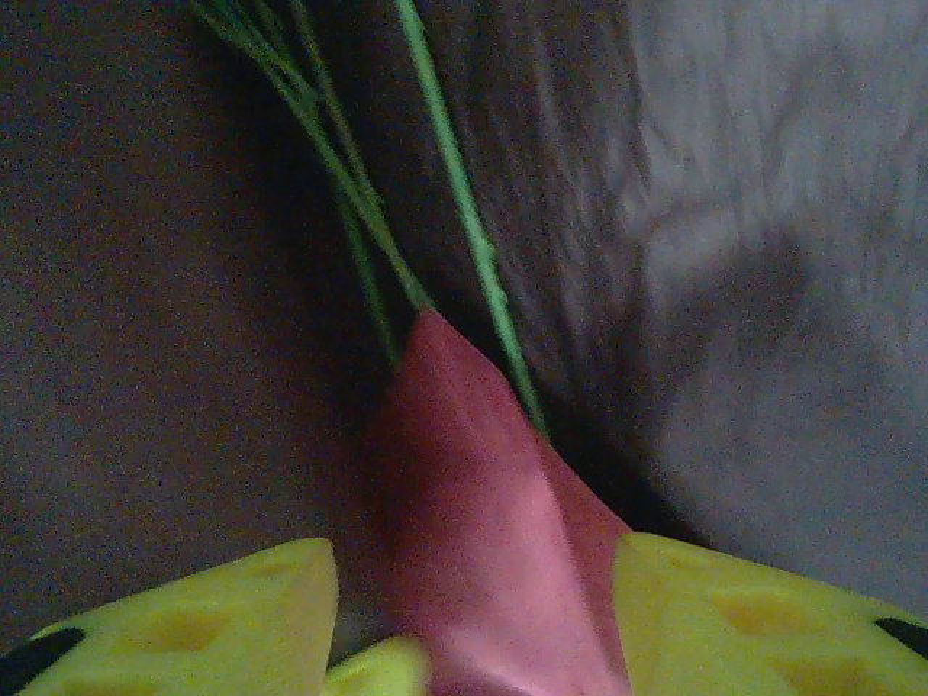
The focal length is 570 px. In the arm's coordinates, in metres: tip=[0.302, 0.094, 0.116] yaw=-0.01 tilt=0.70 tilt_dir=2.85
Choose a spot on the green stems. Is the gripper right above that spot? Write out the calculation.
Green stems: pixel (470, 215)
Going straight down, the gripper lands at: (692, 388)
Offset right in the picture ≈ -0.083 m
Offset up in the picture ≈ 0.052 m
Picture right, in the arm's axes = (cos(yaw), sin(yaw)) = (cos(-0.01), sin(-0.01)) = (1.000, -0.010)
Picture up, in the arm's axes = (-sin(yaw), cos(yaw)) = (0.010, 1.000)
Move = offset right * picture right + offset up * picture up = -0.083 * (1.000, -0.010) + 0.052 * (0.010, 1.000) = (-0.082, 0.053) m
Goal = tip + move = (0.302, 0.094) + (-0.082, 0.053) = (0.220, 0.147) m
Distance to move = sqrt((-0.082)^2 + 0.053^2) = 0.098 m
Lined up (within 0.02 m)? 0.098 >= 0.02, so no
